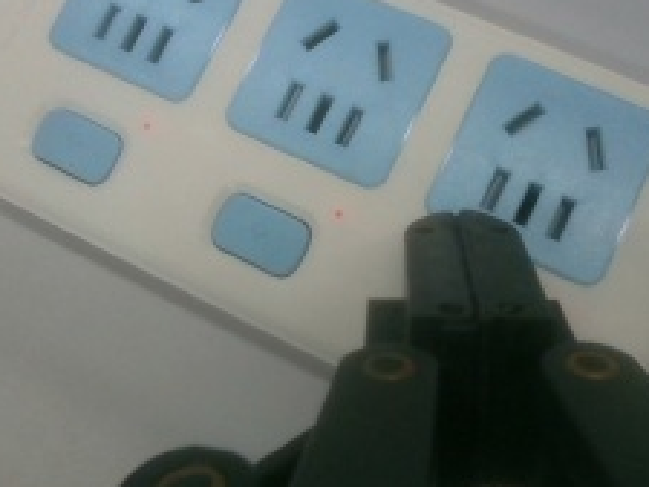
distance camera pixel (641, 304)
(Unit: millimeters) Tell me briefly.
Maybe 102 millimeters.
Point to a power strip.
(284, 136)
What's the z-distance of pixel (79, 82) from the camera? (Unit: millimeters) Tell me briefly.
Somewhere near 129 millimeters.
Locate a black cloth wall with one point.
I can't tell, because I don't see any black cloth wall.
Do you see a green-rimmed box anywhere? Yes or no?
No
